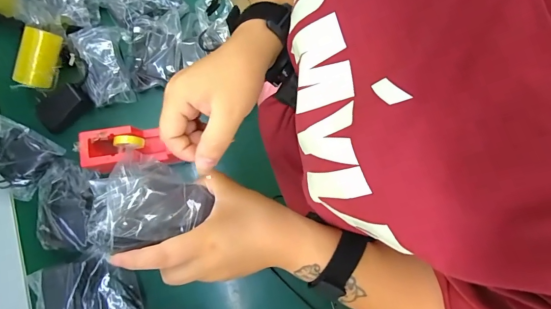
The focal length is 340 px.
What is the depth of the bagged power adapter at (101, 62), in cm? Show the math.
Edges: (92, 27), (112, 104)
True size ≈ 12.7 cm
Size in pixels = √((112 - 92)² + (104 - 27)²) = 80 px
Distance = focal length · true size / size in pixels = 340 · 12.7 / 80 = 54.0 cm
